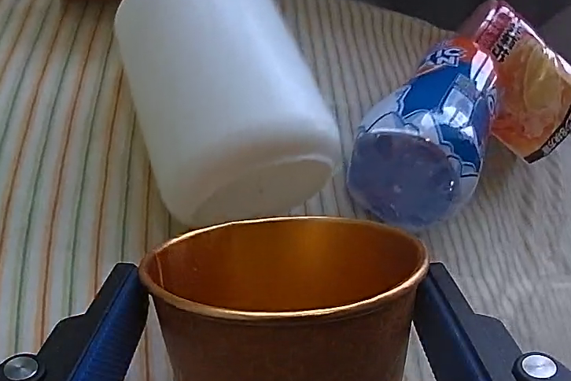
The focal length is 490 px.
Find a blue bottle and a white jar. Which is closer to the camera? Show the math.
Blue bottle: pixel (418, 152), depth ≈ 20.6 cm
White jar: pixel (239, 127), depth ≈ 15.3 cm
Compare the depths: 15.3 < 20.6
Closer to the camera: white jar
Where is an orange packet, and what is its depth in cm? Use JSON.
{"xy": [545, 95], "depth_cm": 28.5}
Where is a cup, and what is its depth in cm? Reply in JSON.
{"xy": [287, 319], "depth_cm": 8.1}
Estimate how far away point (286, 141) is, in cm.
15.6
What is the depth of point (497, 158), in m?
0.329
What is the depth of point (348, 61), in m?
0.317
